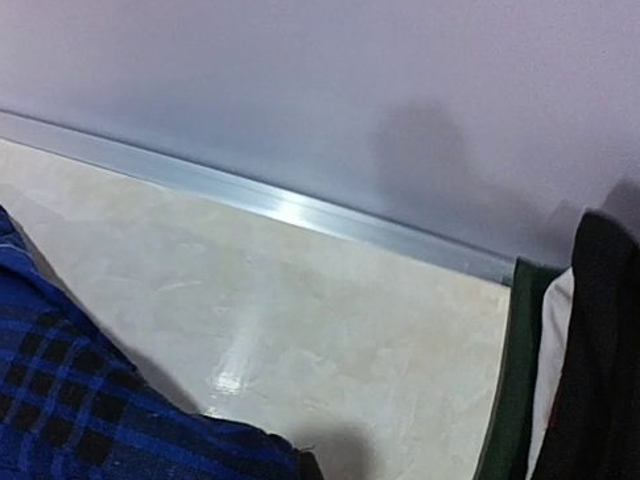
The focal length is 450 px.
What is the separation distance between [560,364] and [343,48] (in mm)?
161

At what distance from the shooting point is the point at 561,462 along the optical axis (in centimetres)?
12.4

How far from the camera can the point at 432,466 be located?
0.173m

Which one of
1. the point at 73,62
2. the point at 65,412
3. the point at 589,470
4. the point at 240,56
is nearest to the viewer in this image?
the point at 589,470

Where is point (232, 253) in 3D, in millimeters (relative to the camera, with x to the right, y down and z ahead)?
(-41, 6, 208)

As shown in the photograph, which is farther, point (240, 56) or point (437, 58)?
point (240, 56)

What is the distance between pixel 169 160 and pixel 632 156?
222 mm

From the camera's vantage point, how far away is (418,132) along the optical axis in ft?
0.576

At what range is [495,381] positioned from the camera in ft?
0.638

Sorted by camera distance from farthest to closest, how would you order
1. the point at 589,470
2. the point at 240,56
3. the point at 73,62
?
the point at 73,62
the point at 240,56
the point at 589,470

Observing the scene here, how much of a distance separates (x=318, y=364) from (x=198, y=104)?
12.9cm

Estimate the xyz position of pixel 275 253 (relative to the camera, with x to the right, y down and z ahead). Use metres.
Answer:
(-0.021, 0.006, 0.210)

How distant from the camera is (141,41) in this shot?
0.168 metres

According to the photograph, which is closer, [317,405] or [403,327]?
[317,405]

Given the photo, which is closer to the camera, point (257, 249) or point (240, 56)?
point (240, 56)

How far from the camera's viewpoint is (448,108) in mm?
161

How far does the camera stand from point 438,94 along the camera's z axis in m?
0.156

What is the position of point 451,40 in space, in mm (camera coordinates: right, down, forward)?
(45, -66, 135)

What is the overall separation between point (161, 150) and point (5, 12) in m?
0.116

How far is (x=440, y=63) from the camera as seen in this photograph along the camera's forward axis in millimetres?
145

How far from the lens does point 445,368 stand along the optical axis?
0.639ft

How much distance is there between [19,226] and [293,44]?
0.167 metres

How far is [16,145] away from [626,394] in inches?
12.36
